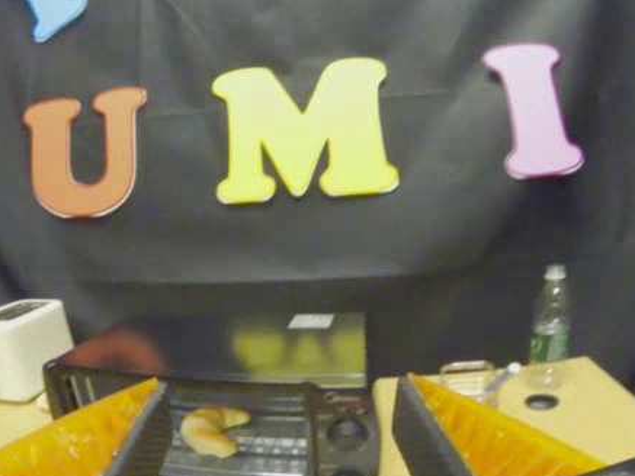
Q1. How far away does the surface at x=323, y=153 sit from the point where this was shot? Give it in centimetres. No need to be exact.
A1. 93 cm

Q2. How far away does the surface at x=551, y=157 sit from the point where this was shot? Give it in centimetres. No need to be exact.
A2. 81 cm

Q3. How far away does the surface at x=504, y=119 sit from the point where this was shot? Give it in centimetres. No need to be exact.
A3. 84 cm

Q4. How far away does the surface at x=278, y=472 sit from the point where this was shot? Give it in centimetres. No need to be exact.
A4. 43 cm

